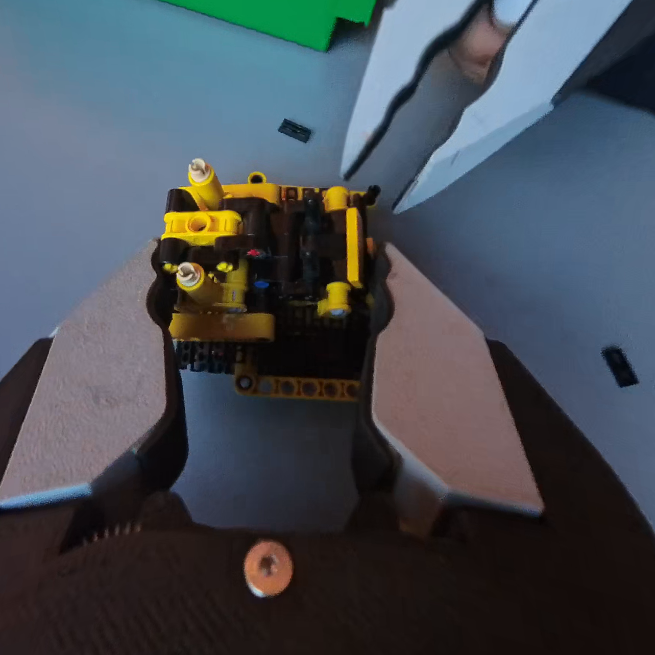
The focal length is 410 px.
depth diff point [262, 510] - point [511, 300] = -2 inches
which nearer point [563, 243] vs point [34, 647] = Point [34, 647]
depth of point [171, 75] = 8 inches
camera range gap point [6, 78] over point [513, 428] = 4 inches
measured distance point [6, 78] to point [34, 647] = 10 inches
